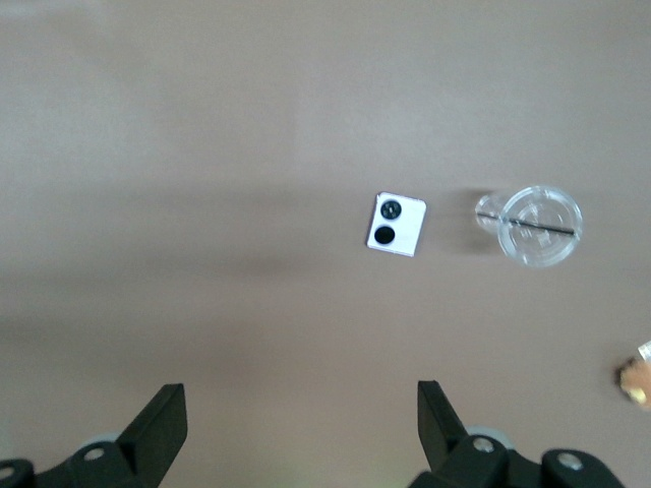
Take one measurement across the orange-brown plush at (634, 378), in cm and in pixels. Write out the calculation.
True size ≈ 6.6 cm
Endpoints: (634, 360), (634, 402)
Size in the image = 402 − 360 = 42 px
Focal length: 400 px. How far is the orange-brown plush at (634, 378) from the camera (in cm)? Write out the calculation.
Depth = focal length × true size ÷ size in the image = 400 × 6.6 ÷ 42 = 62.9 cm
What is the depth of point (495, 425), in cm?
68.7
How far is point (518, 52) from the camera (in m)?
0.56
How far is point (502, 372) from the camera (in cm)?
66.5
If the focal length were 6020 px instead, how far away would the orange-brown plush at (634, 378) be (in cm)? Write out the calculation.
Depth = focal length × true size ÷ size in the image = 6020 × 6.6 ÷ 42 = 946.0 cm
